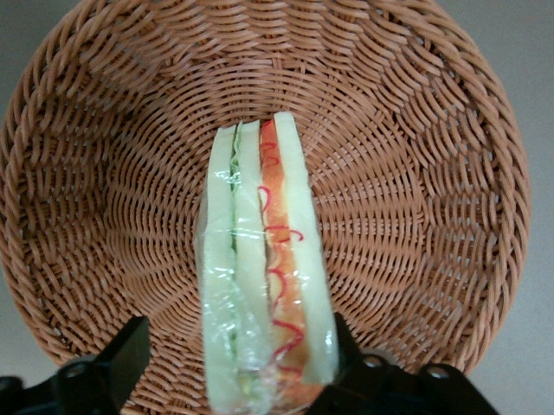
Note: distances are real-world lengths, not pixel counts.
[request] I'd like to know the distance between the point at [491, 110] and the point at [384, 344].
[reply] Just about 155 mm.
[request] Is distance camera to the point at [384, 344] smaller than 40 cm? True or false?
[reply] true
